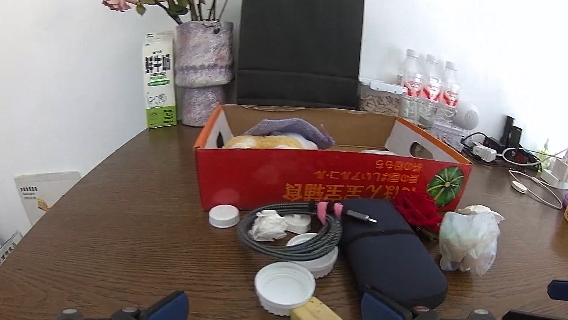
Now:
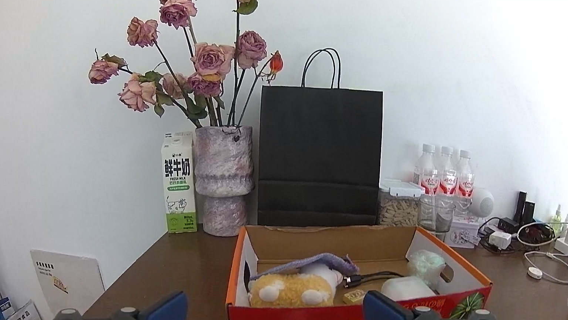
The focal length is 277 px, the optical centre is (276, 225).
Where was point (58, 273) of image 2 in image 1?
[41, 194]
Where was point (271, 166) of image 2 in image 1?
[251, 56]
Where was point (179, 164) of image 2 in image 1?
[160, 60]
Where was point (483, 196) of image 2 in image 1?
[468, 108]
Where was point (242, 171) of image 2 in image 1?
[221, 62]
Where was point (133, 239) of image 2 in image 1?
[114, 144]
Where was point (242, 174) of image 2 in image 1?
[221, 65]
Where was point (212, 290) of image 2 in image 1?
[187, 164]
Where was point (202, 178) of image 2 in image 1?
[181, 70]
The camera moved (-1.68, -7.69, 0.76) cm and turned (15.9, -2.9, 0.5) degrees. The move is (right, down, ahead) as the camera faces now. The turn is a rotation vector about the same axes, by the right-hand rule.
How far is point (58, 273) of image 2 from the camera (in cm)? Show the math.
Same point in image 1: (41, 194)
Lens distortion: too large to triangulate
Depth by eye ~ 82.2 cm
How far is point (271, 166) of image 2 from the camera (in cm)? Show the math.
Same point in image 1: (251, 56)
Lens distortion: too large to triangulate
Depth by eye ~ 55.7 cm
